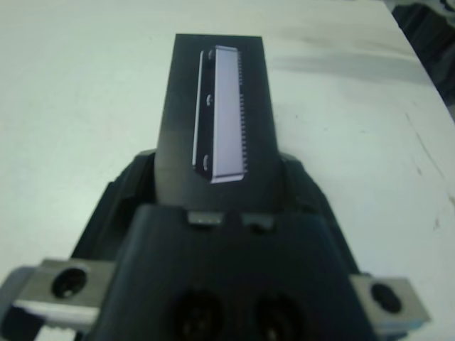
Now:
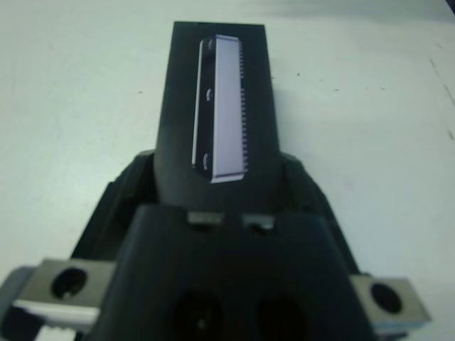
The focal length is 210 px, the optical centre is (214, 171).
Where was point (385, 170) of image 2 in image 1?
[360, 187]
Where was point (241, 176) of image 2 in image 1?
moved
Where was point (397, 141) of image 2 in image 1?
[372, 168]
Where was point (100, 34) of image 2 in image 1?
[157, 70]
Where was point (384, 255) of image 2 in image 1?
[355, 248]
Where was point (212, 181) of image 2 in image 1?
moved
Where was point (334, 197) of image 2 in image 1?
hidden
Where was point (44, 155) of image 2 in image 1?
[105, 144]
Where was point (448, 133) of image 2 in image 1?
[417, 167]
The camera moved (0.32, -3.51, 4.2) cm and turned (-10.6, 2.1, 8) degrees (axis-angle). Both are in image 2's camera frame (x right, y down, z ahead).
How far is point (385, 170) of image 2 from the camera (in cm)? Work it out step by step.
Same point in image 1: (360, 187)
Lens distortion: small
Corrected for the turn = (360, 187) rotated by (10.6, -2.1, -8) degrees = (349, 128)
Parallax in y = 128 - 170 = -42 px
Pixels from centre = 128 - 171 = -43 px
Depth = (focal length * move down - pixels from centre * move ahead) / parallax = (210 * (-3.51) - (-43) * 4.2) / (-42) = (-737.1 - (-180.6)) / (-42) = -556.5 / (-42) = 13.2 cm
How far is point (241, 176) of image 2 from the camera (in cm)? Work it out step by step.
Same point in image 1: it moved, so can't triangulate
Depth ~ 8.9 cm
